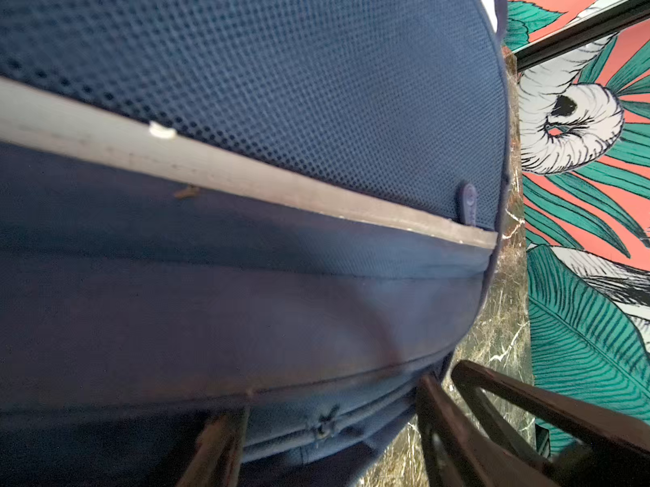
**From the camera's viewpoint, is the spot at (602, 452) closer in than the spot at (555, 210)? (Y/N)**
Y

**the depth at the spot at (563, 209)?**
52.5cm

**How far into the scene is the spot at (457, 104), counting from the camera?**
11.1cm

**Estimate, in the real 3D scene, the distance from the spot at (563, 209) to the spot at (248, 44).**
67.5cm

**what is distance of the spot at (373, 212) to the camera**
8.8cm

**Is the spot at (528, 251) in excess of 24cm from the lens? (Y/N)**
Y

**In this picture, how far from the camera is the spot at (248, 44)?**
5.9cm

**How much is the distance from the spot at (528, 251) to the spot at (457, 104)?**
59.8cm

